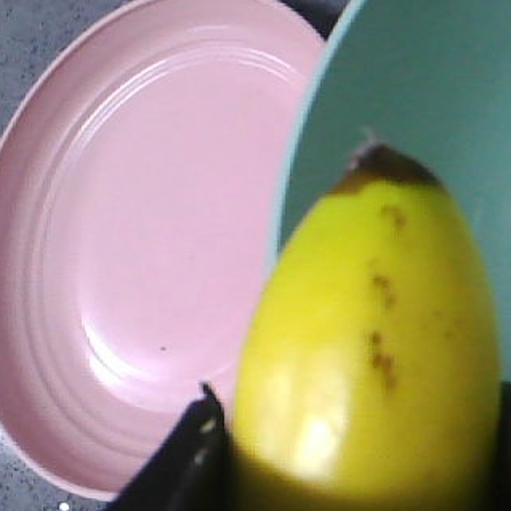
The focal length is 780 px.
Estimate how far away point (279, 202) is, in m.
0.186
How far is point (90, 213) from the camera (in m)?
0.351
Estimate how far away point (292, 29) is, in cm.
28.6
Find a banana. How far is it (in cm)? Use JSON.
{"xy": [366, 409], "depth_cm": 8.7}
